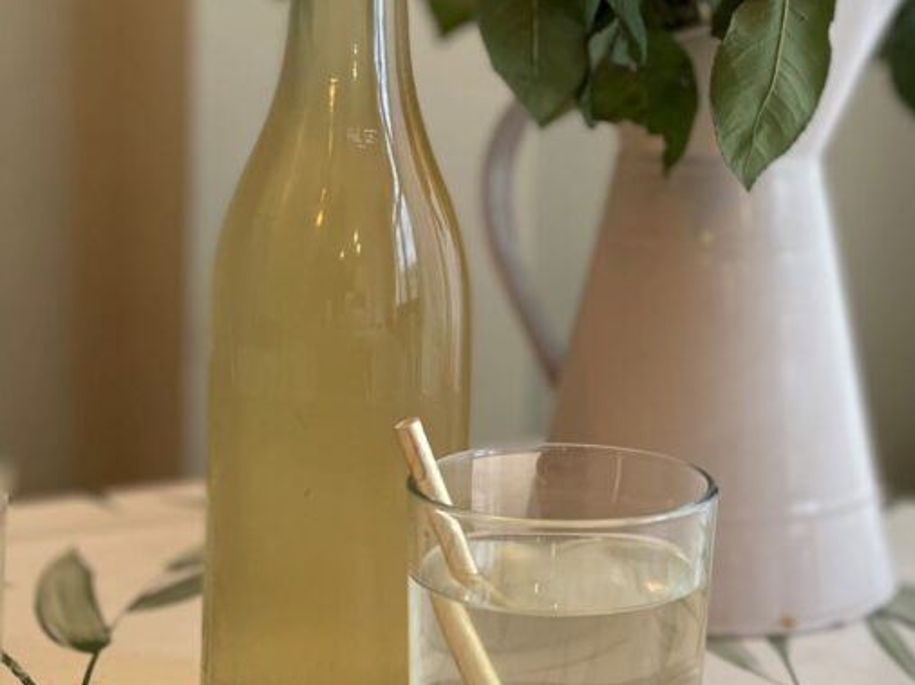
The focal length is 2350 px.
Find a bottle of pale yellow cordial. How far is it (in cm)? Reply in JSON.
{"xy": [328, 347], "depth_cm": 69.4}
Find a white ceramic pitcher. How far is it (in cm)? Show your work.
Position in the image: (727, 342)
Opposite edges: (689, 37), (778, 631)
Apparent span = sqrt((778 - 689)^2 + (631 - 37)^2) = 601 px
True span ≈ 21.5 cm
Distance = focal length * true span / apparent span = 2350 * 21.5 / 601 = 84.1 cm
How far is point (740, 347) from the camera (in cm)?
83.2
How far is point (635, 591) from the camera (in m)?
0.656
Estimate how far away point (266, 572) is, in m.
0.704
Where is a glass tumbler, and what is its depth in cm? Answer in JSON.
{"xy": [561, 642], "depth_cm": 64.0}
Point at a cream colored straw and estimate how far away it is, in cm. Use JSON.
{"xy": [478, 656], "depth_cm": 64.3}
